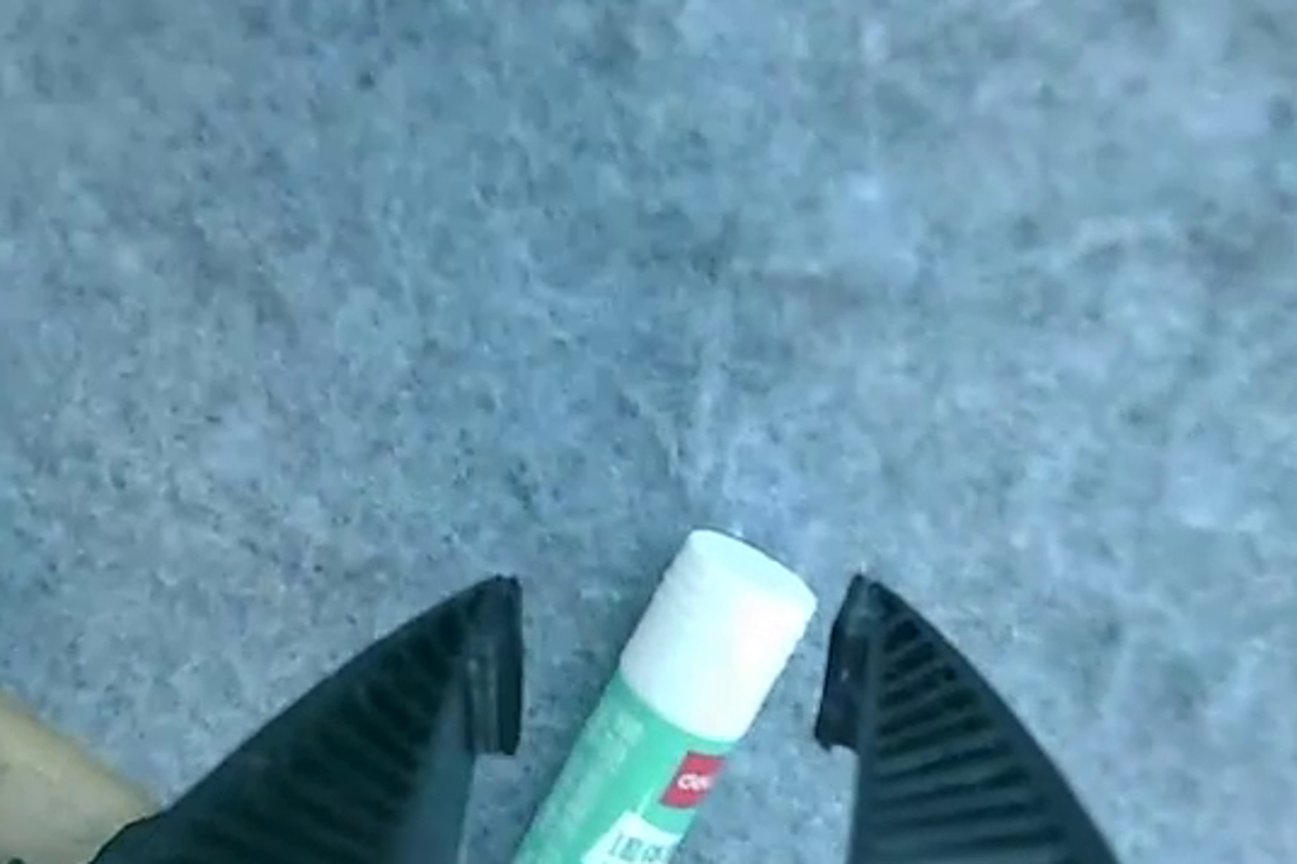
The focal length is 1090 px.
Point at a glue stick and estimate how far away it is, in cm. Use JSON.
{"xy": [632, 797], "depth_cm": 14.7}
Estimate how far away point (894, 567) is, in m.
0.155
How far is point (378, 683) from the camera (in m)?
0.110
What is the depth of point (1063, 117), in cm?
14.4
